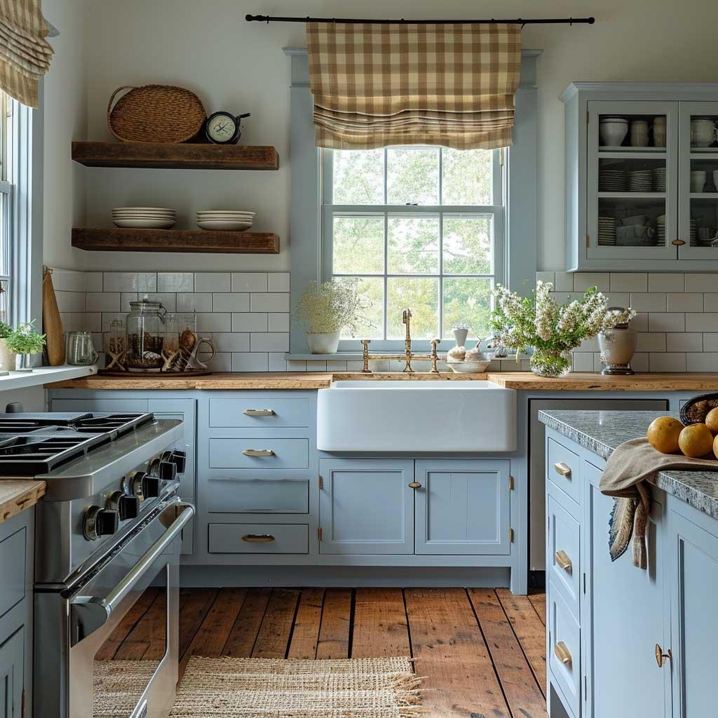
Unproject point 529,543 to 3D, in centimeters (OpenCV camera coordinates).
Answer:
(75, 81, 335)

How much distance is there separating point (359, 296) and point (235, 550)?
1465mm

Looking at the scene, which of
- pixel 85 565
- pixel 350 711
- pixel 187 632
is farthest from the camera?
pixel 187 632

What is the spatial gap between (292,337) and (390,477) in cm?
100

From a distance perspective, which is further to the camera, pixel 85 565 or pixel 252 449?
pixel 252 449

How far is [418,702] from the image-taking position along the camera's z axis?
236 centimetres

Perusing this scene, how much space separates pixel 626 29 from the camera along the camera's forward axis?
3.93 meters

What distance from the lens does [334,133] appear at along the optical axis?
387 centimetres

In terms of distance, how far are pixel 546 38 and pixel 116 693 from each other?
11.9 ft

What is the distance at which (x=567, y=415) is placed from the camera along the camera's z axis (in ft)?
7.39

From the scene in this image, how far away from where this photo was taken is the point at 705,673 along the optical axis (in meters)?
1.17

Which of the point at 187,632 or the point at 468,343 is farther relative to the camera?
the point at 468,343

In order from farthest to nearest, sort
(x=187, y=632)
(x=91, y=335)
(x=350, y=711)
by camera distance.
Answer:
(x=91, y=335) → (x=187, y=632) → (x=350, y=711)

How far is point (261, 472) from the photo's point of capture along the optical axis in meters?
3.35

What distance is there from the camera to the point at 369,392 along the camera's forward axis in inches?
127

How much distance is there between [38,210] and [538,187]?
7.91 feet

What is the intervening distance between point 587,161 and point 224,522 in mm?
2395

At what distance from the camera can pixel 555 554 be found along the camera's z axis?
2174 millimetres

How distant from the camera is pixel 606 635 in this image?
1703 mm

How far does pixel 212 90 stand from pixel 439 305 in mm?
1616

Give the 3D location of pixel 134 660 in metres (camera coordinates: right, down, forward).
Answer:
(-0.48, 0.65, 1.65)

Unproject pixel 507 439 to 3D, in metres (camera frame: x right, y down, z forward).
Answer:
(0.64, 0.35, 3.27)

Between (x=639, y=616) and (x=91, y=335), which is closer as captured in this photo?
(x=639, y=616)
